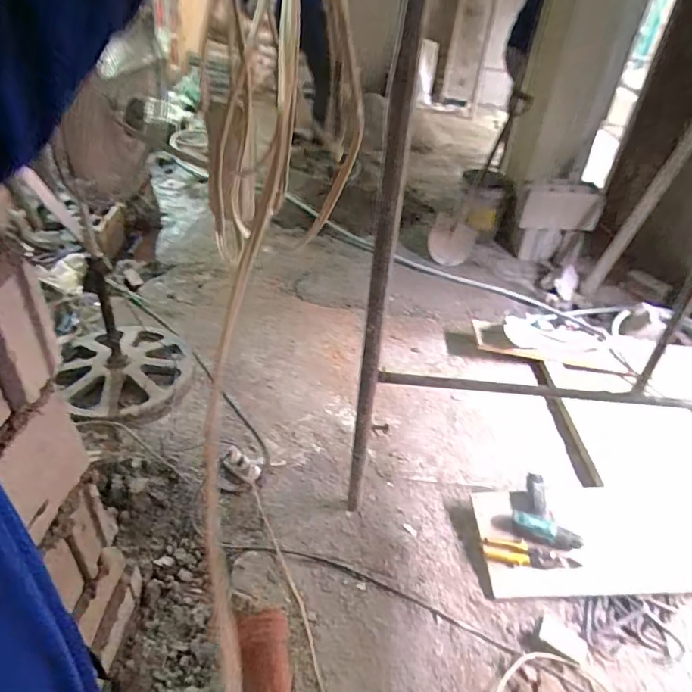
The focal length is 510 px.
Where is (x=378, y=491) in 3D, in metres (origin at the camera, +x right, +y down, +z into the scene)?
(0.095, 0.429, 1.509)

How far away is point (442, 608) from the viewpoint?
4.074 ft

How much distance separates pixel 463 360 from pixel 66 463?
60.38 inches

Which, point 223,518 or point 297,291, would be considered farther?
point 297,291

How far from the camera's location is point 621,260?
256.1 centimetres

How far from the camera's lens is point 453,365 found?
2060mm

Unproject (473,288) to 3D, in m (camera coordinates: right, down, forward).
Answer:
(0.654, -0.293, 2.629)

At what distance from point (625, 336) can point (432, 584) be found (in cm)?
156.4

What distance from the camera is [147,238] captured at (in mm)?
2646

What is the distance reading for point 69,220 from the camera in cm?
249.3

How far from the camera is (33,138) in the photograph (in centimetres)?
31.7

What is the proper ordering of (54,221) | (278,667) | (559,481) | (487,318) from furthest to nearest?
1. (54,221)
2. (487,318)
3. (559,481)
4. (278,667)

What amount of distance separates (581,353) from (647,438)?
0.462 m

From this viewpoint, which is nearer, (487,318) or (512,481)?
(512,481)

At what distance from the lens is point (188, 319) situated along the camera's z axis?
7.037ft

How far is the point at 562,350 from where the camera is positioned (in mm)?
2062

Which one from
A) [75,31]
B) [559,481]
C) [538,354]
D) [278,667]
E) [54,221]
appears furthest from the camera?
[54,221]

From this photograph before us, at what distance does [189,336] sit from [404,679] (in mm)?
1392

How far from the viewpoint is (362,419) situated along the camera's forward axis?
1.272 metres

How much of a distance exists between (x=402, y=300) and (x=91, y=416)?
4.712 feet

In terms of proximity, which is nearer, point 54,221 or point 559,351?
point 559,351

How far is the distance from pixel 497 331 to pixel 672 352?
2.385 feet

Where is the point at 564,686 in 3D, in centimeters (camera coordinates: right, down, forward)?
(46.9, 73.0, 109.9)
